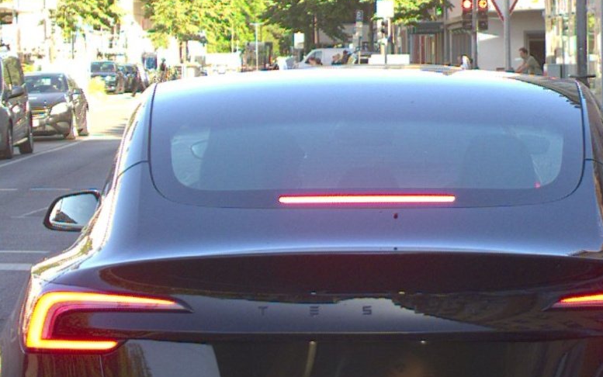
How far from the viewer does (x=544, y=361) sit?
581 centimetres

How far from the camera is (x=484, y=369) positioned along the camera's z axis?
572 centimetres

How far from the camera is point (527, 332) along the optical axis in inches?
230

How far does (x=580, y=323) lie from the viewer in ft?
18.7

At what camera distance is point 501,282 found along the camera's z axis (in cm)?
568

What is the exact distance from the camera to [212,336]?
5.85 m

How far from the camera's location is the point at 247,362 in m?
5.90
